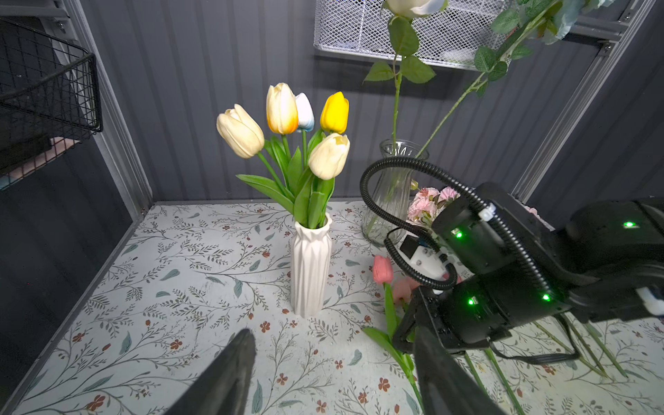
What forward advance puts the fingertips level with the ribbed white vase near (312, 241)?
0.195 m from the fingertips.
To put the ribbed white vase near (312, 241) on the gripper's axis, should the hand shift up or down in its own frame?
The gripper should go down.
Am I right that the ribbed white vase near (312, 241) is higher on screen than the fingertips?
Yes.
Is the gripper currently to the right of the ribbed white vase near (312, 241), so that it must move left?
yes
